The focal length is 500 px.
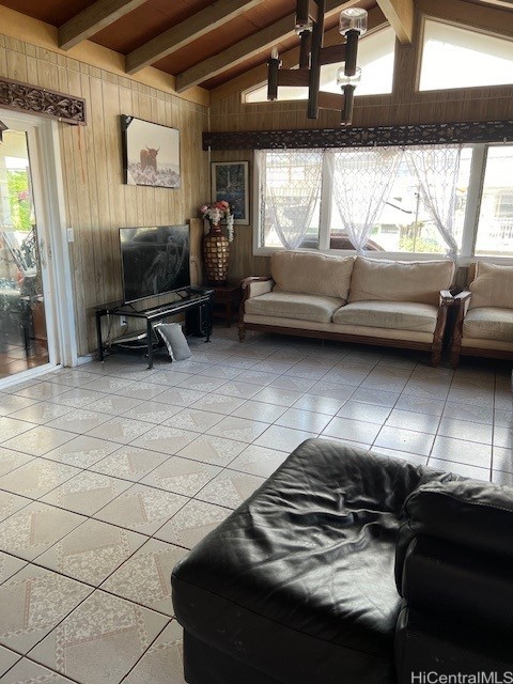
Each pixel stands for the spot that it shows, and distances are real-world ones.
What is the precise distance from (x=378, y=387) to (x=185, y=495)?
2.10m

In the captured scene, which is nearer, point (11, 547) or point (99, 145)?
point (11, 547)

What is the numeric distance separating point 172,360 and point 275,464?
2168mm

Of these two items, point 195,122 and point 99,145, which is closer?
point 99,145

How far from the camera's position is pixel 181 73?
5195 millimetres

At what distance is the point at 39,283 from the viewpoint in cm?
420

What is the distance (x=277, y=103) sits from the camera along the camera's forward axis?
567 cm

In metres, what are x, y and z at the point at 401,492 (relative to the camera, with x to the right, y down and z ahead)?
(0.50, 0.52, 1.72)

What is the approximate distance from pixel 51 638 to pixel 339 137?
17.0 feet

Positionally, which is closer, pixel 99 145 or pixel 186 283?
pixel 99 145

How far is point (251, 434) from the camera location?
3148 millimetres

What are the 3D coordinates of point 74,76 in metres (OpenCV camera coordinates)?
(-1.49, -2.17, 4.07)

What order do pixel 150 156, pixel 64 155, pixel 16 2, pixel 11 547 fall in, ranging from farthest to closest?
pixel 150 156 > pixel 64 155 > pixel 16 2 > pixel 11 547

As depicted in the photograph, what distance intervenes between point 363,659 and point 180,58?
5.30 meters

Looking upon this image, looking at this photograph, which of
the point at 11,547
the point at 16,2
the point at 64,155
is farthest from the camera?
the point at 64,155

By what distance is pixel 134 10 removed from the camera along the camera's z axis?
393 cm

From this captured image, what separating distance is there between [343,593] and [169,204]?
489cm

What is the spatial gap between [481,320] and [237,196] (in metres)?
3.22

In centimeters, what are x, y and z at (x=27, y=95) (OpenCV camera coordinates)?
(-166, -179, 362)

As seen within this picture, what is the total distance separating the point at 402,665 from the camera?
0.99m

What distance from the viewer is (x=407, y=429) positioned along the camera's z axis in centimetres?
324

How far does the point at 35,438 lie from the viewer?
3039mm

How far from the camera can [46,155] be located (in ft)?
13.1
